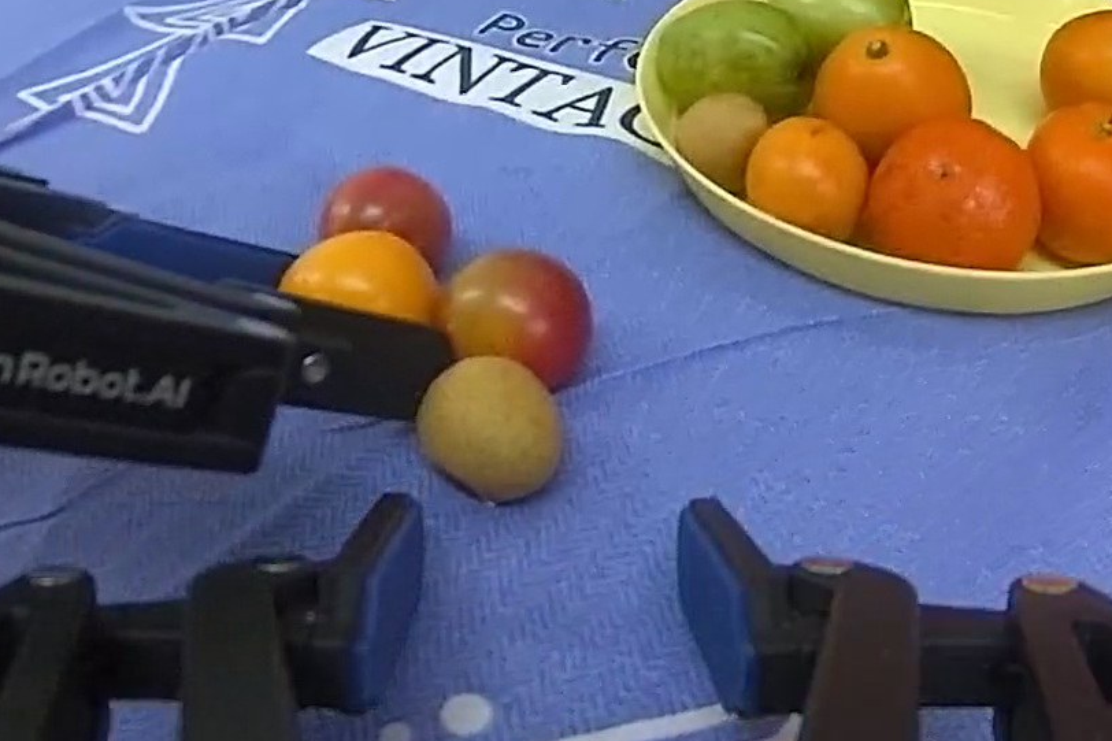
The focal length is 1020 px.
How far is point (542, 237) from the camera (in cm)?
26.0
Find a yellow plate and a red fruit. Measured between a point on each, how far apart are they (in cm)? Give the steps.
Yellow plate: at (986, 8), depth ≈ 33.5 cm
Red fruit: at (515, 304), depth ≈ 20.1 cm
Difference in the image plane ≈ 19.4 cm
Depth difference = 33.5 - 20.1 = 13.4 cm
Distance = sqrt(difference in the image plane^2 + depth difference^2) = sqrt(19.4^2 + 13.4^2) = 23.6 cm
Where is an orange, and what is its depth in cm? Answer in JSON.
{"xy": [948, 188], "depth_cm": 21.7}
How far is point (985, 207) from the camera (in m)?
0.213
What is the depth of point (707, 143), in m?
0.262
